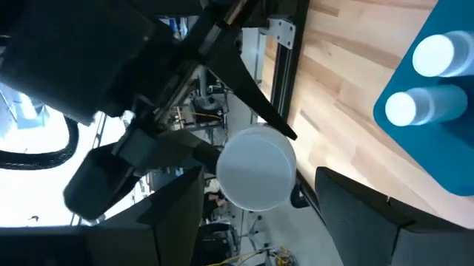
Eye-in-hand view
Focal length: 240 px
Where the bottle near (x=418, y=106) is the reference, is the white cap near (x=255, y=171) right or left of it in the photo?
left
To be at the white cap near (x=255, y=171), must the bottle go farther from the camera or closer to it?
closer
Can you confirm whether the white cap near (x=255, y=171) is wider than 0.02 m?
yes
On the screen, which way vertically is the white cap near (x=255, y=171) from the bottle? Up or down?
down
